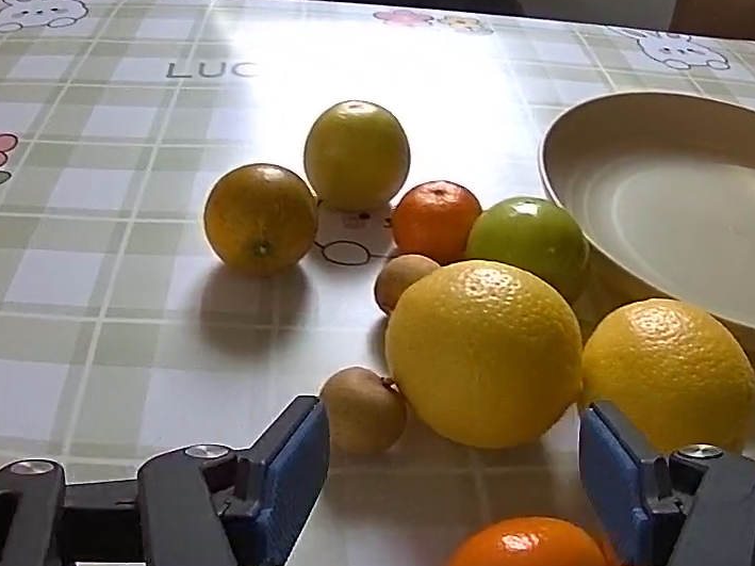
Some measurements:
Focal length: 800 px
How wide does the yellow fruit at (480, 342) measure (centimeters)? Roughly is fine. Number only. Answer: 6
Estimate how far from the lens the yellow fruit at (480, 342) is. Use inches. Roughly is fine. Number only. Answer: 9
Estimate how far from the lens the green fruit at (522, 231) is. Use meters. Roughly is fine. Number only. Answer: 0.28
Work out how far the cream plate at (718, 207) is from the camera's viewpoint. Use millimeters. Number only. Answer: 375
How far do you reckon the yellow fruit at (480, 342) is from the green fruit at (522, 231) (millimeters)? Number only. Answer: 69
